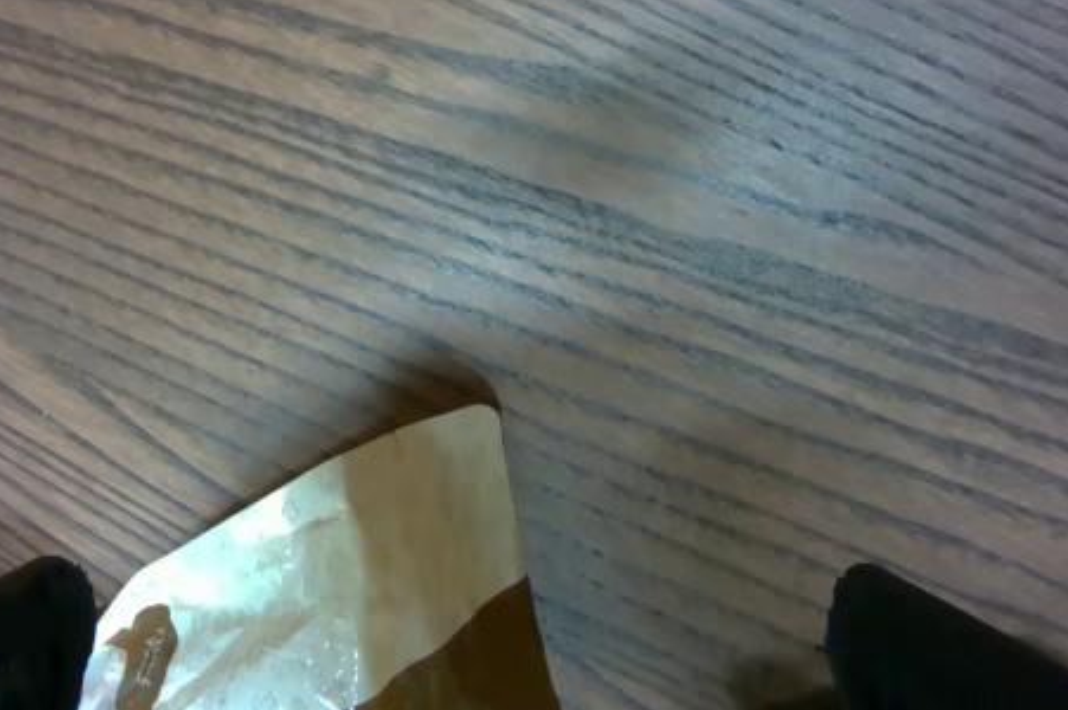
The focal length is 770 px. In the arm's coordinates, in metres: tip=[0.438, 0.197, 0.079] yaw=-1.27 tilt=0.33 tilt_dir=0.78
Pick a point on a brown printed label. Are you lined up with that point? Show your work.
Brown printed label: at (467, 699)
Where the gripper would land: (523, 423)
Offset right in the picture ≈ -0.008 m
Offset up in the picture ≈ -0.050 m
Picture right, in the arm's axes = (cos(yaw), sin(yaw)) = (cos(-1.27), sin(-1.27)) = (0.296, -0.955)
Picture up, in the arm's axes = (-sin(yaw), cos(yaw)) = (0.955, 0.296)
Move = offset right × picture right + offset up × picture up = -0.008 × (0.296, -0.955) + (-0.050) × (0.955, 0.296) = (-0.050, -0.007) m
Goal = tip + move = (0.438, 0.197) + (-0.050, -0.007) = (0.388, 0.190) m
Length of the move = √((-0.050)² + (-0.007)²) = 0.050 m
Lined up (within 0.02 m)? 0.050 ≥ 0.02, so no
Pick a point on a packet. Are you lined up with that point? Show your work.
Packet: at (332, 630)
Where the gripper would land: (523, 423)
Offset right in the picture ≈ -0.031 m
Offset up in the picture ≈ -0.029 m
Picture right, in the arm's axes = (cos(yaw), sin(yaw)) = (cos(-1.27), sin(-1.27)) = (0.296, -0.955)
Picture up, in the arm's axes = (-sin(yaw), cos(yaw)) = (0.955, 0.296)
Move = offset right × picture right + offset up × picture up = -0.031 × (0.296, -0.955) + (-0.029) × (0.955, 0.296) = (-0.037, 0.021) m
Goal = tip + move = (0.438, 0.197) + (-0.037, 0.021) = (0.401, 0.218) m
Length of the move = √((-0.037)² + 0.021²) = 0.043 m
Lined up (within 0.02 m)? 0.043 ≥ 0.02, so no
